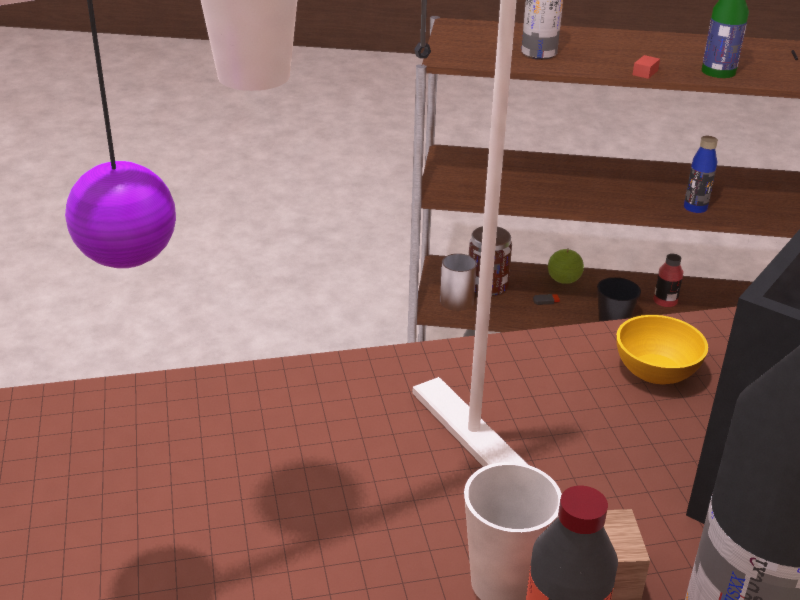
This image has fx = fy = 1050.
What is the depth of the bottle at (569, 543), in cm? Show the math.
Real span ≈ 4.9 cm
Edges: (535, 543), (610, 543)
Span in the image = 610 - 535 = 75 px
Distance = focal length * real span / span in the image = 1050 * 4.9 / 75 = 68.6 cm
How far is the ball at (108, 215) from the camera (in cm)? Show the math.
Real span ≈ 6.5 cm
Edges: (65, 215), (175, 215)
Span in the image = 175 - 65 = 110 px
Distance = focal length * real span / span in the image = 1050 * 6.5 / 110 = 62.0 cm
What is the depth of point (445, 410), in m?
0.970
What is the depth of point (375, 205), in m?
3.117
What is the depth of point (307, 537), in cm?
85.3
